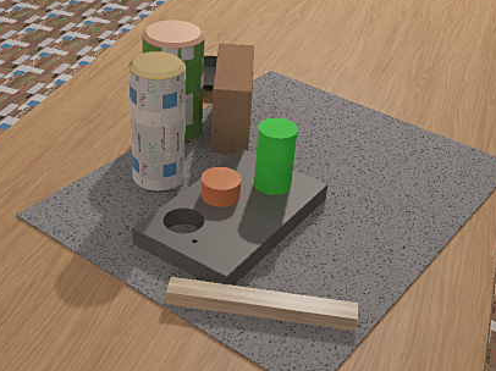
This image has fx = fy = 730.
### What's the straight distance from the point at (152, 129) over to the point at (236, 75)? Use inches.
5.6

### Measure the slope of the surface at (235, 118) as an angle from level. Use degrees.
90

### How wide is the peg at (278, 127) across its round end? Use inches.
1.5

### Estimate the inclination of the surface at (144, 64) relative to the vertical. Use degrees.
89

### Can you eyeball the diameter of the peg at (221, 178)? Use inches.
1.5

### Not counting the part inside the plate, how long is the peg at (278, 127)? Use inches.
2.6

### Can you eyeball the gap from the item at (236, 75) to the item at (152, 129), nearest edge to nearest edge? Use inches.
2.0

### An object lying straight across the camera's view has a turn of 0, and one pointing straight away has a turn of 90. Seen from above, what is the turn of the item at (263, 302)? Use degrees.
8

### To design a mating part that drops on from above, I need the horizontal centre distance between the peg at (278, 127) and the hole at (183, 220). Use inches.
4.2

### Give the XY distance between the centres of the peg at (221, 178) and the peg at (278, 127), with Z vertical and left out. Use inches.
2.2

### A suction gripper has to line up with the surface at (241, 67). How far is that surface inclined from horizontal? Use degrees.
0

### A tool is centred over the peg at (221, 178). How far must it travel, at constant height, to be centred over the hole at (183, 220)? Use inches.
2.1

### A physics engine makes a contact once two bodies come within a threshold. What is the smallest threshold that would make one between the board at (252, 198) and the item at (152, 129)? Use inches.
0.9

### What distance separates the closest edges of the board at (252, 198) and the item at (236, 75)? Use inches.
0.7

